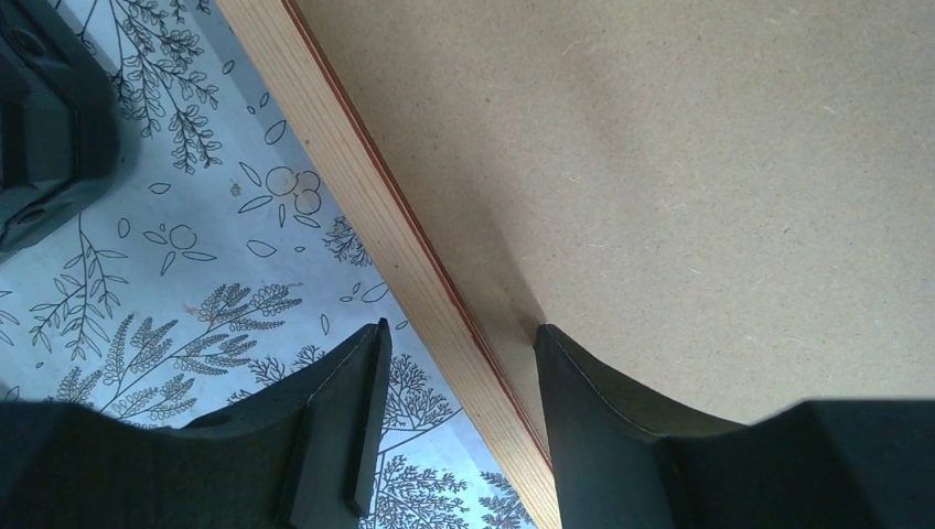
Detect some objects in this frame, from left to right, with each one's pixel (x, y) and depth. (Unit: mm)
- dark green plastic object: [60, 143], 104 mm
- brown wooden board: [276, 36], 117 mm

